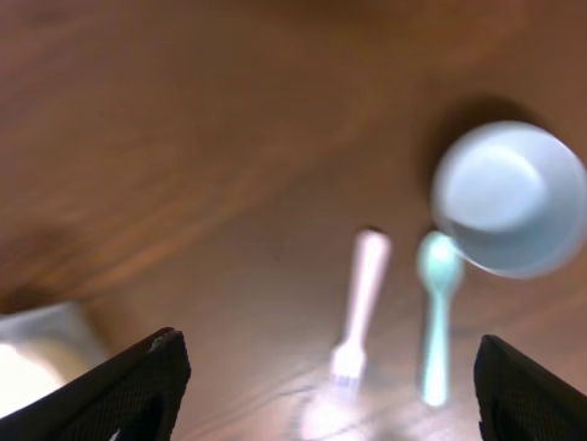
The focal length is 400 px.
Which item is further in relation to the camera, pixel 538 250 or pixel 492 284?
pixel 492 284

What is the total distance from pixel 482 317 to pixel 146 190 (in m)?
0.336

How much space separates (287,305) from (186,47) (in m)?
0.258

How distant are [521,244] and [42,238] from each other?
1.469ft

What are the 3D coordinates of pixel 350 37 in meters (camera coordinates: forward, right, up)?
(0.356, 0.052, 0.167)

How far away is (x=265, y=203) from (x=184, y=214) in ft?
0.258

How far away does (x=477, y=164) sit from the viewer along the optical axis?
1.134 ft

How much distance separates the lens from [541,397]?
0.207 feet

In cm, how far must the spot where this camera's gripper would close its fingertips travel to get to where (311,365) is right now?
29.9

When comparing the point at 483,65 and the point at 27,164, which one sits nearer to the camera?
the point at 483,65

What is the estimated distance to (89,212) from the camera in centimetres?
39.4

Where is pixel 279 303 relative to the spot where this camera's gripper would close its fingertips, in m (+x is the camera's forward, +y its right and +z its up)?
(0.281, -0.020, -0.043)

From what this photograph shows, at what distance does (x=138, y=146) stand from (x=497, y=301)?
364 mm

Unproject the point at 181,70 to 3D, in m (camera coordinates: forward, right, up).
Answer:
(0.376, -0.103, 0.139)

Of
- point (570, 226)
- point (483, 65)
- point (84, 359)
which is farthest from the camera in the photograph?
point (84, 359)

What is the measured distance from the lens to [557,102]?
1.103ft

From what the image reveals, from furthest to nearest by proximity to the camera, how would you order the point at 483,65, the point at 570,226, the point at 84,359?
1. the point at 84,359
2. the point at 483,65
3. the point at 570,226

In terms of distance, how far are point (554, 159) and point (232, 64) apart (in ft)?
0.972

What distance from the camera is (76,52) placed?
15.20 inches

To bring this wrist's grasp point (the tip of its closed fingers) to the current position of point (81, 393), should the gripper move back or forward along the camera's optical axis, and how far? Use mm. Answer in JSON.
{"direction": "back", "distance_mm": 30}

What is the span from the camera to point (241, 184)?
1.229 ft

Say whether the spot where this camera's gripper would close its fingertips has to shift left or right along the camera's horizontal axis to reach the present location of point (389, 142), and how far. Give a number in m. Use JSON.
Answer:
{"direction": "right", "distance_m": 0.081}

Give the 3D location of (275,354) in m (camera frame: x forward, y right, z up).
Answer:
(0.379, -0.016, -0.127)

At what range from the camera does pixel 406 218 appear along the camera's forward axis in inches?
14.08

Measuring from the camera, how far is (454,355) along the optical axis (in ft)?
1.175

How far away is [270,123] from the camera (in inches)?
14.52

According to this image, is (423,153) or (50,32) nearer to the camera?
(423,153)
